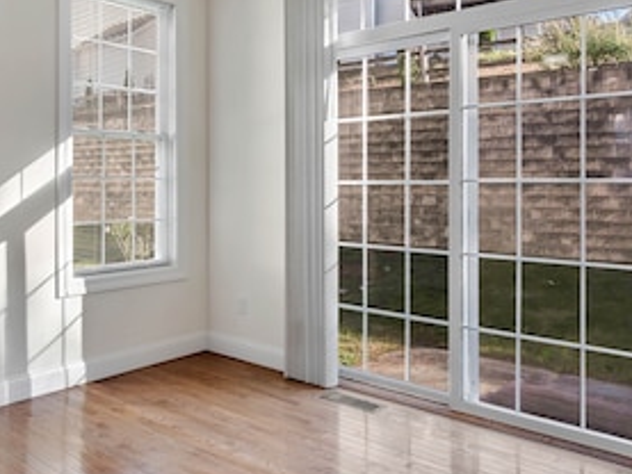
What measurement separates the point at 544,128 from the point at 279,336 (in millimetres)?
2102

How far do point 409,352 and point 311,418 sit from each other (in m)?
0.73

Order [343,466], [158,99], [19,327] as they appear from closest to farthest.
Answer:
[343,466] → [19,327] → [158,99]

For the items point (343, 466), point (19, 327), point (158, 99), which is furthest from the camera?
point (158, 99)

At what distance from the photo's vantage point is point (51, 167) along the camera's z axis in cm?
378

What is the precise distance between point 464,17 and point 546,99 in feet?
2.04

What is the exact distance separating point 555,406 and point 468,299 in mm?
638

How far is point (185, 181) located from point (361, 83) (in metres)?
1.42

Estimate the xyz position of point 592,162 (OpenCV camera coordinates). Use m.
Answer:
(1.27, -0.36, 3.22)

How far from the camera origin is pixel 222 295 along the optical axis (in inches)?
188

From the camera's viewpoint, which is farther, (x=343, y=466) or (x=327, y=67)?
(x=327, y=67)

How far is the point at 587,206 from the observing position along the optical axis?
325cm

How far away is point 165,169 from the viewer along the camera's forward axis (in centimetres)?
454

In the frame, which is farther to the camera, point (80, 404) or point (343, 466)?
point (80, 404)

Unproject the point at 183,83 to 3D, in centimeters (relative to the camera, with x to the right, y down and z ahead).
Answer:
(-93, -108, 449)

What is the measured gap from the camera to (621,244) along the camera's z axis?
3188 mm

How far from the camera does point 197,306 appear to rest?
15.7ft

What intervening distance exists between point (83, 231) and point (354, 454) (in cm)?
213

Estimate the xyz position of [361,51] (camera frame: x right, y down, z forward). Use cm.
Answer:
(26, -112, 395)

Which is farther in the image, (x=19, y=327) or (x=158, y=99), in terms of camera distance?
(x=158, y=99)

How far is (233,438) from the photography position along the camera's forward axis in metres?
3.30

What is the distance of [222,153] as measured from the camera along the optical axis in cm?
463

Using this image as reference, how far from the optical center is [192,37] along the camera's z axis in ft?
14.9
